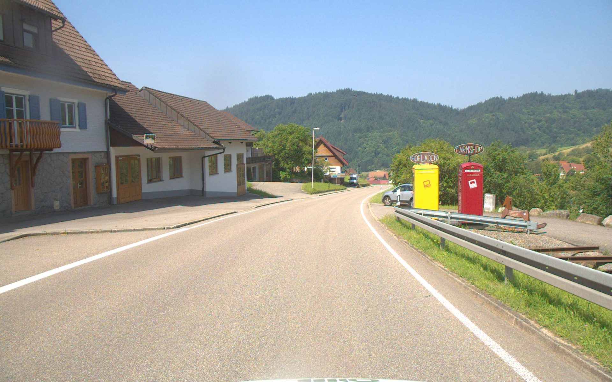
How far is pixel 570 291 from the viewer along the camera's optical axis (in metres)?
5.46

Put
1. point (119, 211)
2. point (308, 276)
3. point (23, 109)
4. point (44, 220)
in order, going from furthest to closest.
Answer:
1. point (119, 211)
2. point (23, 109)
3. point (44, 220)
4. point (308, 276)

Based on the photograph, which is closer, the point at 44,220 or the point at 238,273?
the point at 238,273

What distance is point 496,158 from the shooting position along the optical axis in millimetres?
41417

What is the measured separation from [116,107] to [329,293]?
27997mm

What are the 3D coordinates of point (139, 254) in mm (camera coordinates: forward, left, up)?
(11123, 3700, -1380)

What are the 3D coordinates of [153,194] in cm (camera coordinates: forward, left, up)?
(3308, 1014, -39)

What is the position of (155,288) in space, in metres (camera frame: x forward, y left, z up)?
(7.68, 2.32, -1.43)

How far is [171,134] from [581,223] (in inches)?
985

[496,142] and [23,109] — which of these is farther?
[496,142]

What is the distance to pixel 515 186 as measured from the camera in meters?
41.1

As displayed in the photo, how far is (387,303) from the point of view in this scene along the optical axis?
6952 mm

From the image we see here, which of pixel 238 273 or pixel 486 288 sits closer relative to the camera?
pixel 486 288

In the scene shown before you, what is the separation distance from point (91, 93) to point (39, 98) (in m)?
4.33

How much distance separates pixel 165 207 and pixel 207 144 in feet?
30.3

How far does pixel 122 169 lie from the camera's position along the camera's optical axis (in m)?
29.1

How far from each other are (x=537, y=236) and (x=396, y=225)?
7.28 m

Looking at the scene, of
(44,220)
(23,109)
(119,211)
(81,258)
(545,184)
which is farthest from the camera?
(545,184)

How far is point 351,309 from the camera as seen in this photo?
21.5 feet

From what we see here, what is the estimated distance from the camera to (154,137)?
26.9 metres

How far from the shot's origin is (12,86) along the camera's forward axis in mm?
20583

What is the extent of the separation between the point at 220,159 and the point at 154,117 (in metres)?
8.31

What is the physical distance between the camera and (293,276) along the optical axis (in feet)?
28.8
